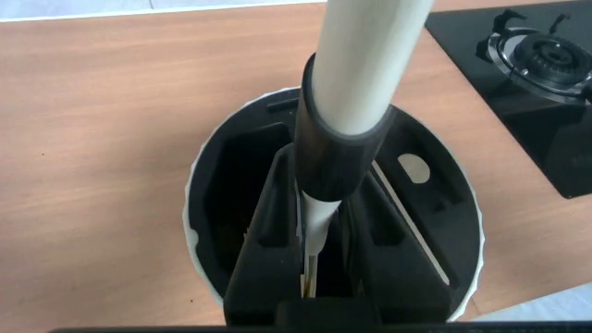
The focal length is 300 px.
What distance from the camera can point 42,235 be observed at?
31.3 centimetres

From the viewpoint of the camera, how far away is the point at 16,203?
1.073 feet

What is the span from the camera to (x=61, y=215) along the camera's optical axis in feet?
1.071

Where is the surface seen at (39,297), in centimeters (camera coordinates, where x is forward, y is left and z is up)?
(28.4, 24.5, -12.0)

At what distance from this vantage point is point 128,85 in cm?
43.5

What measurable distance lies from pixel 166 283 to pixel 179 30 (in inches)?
16.59

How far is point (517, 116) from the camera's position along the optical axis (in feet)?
1.575

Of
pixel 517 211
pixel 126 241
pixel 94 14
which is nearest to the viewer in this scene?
pixel 126 241

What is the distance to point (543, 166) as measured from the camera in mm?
443

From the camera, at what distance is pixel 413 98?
1.558 ft

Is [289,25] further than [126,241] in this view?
Yes

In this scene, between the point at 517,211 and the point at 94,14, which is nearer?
the point at 517,211

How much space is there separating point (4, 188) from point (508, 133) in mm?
679

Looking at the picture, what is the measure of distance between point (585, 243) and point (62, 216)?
0.639m

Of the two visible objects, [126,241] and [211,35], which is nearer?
[126,241]

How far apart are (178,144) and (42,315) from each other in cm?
22.2

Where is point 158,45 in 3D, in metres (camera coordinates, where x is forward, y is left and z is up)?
(0.488, 0.224, 0.206)

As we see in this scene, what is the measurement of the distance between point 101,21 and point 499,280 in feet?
2.290

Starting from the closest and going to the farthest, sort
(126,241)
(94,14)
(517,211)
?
1. (126,241)
2. (517,211)
3. (94,14)

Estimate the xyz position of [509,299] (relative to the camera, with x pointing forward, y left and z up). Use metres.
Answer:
(0.333, -0.239, -0.142)

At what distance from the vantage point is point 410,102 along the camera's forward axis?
47.0 cm

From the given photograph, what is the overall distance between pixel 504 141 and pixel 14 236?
64.3 centimetres

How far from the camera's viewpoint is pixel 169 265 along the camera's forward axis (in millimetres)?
314
